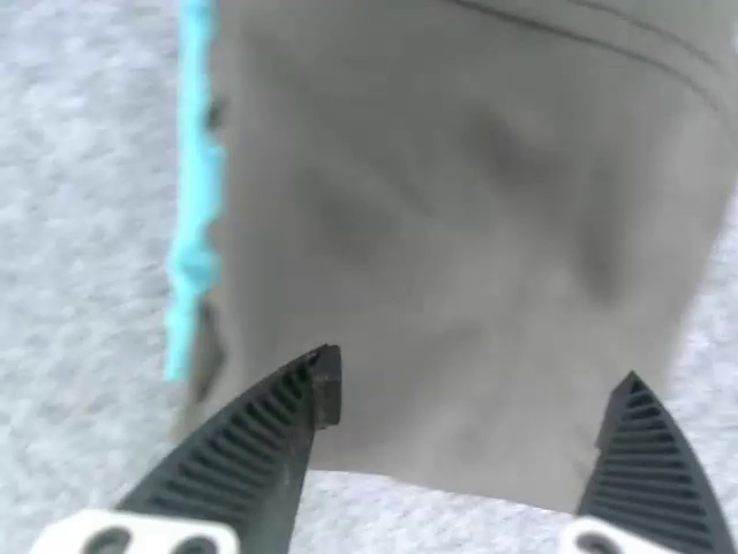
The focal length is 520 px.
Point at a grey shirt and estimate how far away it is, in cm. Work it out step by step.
Pixel: (460, 209)
Edges: (219, 218), (706, 261)
Size in the image = √((706 - 219)² + (261 - 218)²) = 489 px
True size ≈ 17.3 cm
Distance = focal length × true size / size in the image = 520 × 17.3 / 489 = 18.4 cm
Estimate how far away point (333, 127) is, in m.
0.170
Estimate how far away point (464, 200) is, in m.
0.181
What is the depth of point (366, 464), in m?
0.211
